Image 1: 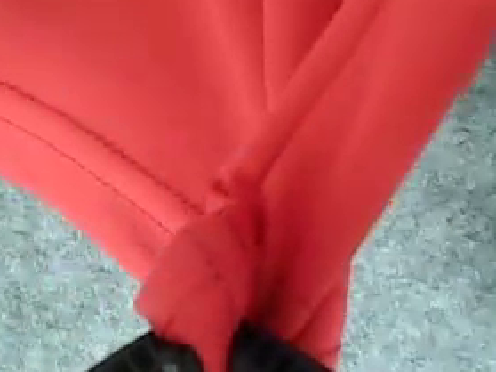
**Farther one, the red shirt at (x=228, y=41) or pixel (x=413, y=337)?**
Pixel (x=413, y=337)

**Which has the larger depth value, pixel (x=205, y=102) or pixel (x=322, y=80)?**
Pixel (x=205, y=102)

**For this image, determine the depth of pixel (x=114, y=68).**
17.6 centimeters

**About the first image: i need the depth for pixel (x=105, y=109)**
17.8 centimeters

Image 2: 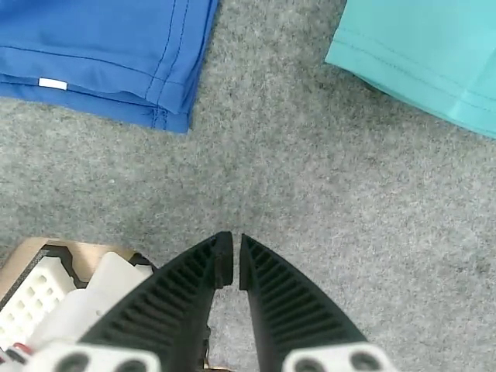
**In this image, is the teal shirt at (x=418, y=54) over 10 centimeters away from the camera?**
Yep

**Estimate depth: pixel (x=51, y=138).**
20.1 centimeters

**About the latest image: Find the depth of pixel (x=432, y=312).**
27.9 centimeters

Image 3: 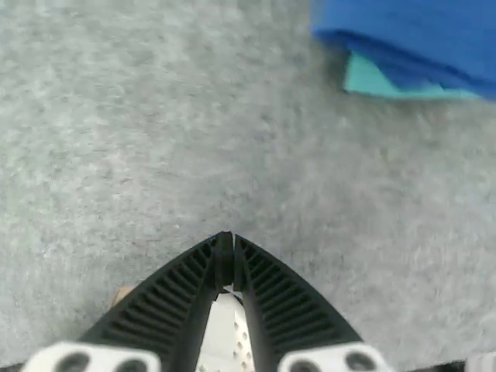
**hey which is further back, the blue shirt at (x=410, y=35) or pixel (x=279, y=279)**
The blue shirt at (x=410, y=35)

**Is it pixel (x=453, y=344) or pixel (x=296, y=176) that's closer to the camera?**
Pixel (x=296, y=176)

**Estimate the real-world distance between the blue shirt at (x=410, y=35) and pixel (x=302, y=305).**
11.8 centimeters

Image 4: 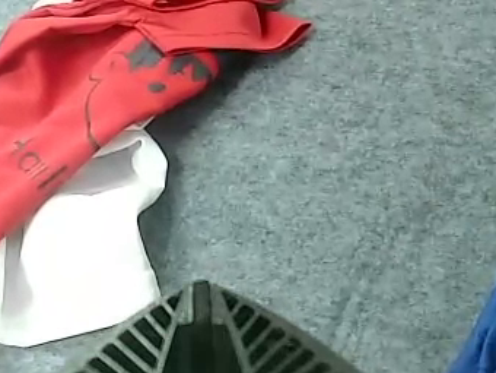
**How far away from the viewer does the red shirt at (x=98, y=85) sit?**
36.5 centimeters

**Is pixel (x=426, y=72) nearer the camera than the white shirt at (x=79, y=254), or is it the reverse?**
The white shirt at (x=79, y=254)

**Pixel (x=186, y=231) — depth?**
34.7 centimeters

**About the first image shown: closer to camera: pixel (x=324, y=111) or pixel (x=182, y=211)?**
Pixel (x=324, y=111)

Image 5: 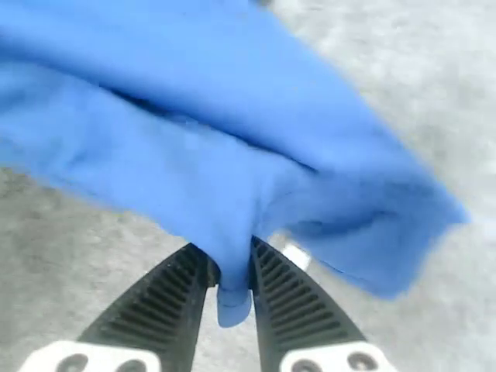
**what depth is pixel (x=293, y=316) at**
9.0 centimeters

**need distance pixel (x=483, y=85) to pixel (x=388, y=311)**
14.6 centimeters

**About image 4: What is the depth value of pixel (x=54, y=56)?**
39.5 centimeters

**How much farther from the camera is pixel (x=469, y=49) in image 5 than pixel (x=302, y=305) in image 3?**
8.9 centimeters

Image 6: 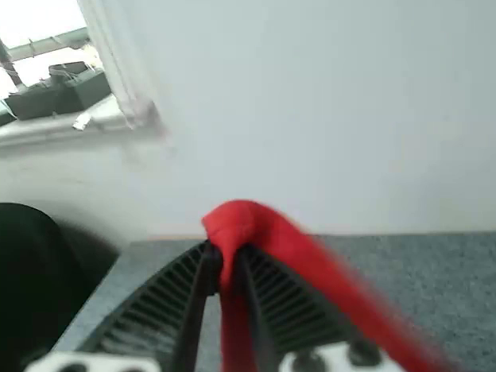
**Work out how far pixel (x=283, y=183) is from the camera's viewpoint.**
56.2 centimeters

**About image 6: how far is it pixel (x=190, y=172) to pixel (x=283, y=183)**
15.9 centimeters

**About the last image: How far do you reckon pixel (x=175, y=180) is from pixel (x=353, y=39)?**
35.6 centimeters

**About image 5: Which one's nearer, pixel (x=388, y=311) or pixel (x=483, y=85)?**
Pixel (x=483, y=85)

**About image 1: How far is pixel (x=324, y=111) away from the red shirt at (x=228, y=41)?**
3.2 centimeters

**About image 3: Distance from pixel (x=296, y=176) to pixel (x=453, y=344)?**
18.1 centimeters

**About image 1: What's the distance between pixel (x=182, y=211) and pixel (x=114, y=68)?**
3.5 centimeters

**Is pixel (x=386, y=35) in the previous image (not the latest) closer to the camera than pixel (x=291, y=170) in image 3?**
Yep

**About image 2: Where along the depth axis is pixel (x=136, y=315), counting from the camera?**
8.6 centimeters

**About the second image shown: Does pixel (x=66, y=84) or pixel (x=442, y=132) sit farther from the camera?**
Pixel (x=442, y=132)

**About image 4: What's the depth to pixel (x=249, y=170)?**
36.2 centimeters

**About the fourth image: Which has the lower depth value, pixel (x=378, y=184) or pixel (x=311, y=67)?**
Pixel (x=378, y=184)

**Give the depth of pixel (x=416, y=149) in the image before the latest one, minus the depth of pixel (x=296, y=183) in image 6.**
-35.9 centimeters

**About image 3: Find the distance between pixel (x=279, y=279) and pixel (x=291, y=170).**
11.6 centimeters

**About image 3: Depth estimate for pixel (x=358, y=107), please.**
20.5 centimeters

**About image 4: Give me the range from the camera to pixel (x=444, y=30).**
39.7 centimeters

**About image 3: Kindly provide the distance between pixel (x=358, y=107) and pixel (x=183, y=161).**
10.9 centimeters

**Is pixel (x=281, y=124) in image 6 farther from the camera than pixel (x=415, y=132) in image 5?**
Yep

